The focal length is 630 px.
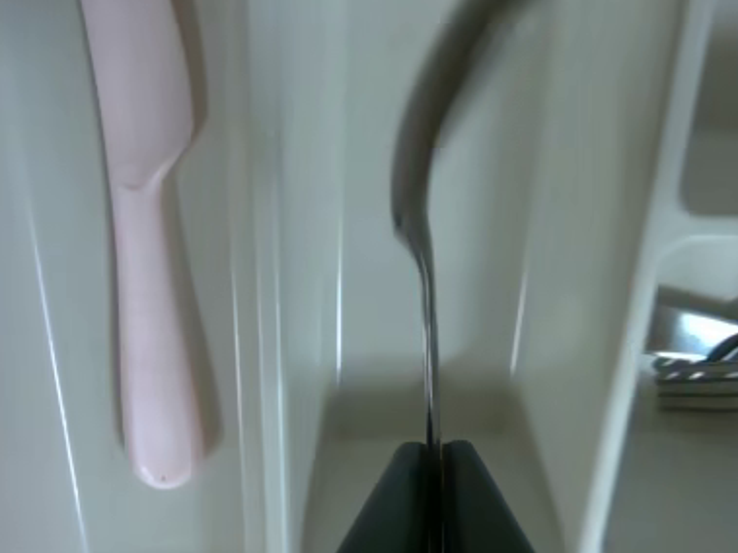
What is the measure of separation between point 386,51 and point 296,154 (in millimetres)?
36

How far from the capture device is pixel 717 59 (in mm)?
158

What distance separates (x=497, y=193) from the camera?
0.17m

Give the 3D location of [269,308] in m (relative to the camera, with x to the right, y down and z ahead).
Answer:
(-0.028, 0.009, 0.187)

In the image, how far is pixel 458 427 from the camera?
20.0cm

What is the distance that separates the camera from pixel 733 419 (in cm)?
19.6

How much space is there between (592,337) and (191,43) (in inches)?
4.83

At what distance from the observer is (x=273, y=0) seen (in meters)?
0.15

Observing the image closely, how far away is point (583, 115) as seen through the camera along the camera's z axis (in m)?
0.14

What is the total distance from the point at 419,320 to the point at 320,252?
36 millimetres

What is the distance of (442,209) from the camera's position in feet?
0.58

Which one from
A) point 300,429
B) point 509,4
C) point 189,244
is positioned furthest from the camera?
point 300,429

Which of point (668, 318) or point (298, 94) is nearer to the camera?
point (298, 94)

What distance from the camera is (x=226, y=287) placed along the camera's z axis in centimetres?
18.5

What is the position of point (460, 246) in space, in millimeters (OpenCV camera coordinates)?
(27, -9, 182)

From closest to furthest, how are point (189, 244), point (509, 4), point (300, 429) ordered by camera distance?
point (509, 4) → point (189, 244) → point (300, 429)

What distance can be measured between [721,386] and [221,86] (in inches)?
6.81

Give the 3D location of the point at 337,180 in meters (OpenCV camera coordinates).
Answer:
(-0.008, -0.026, 0.173)

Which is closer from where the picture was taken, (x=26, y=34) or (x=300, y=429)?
(x=26, y=34)

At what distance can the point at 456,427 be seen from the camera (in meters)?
0.20

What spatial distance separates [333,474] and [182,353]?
5.7cm

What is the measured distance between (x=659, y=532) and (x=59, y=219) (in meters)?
0.19

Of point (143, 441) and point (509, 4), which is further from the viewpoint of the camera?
point (143, 441)
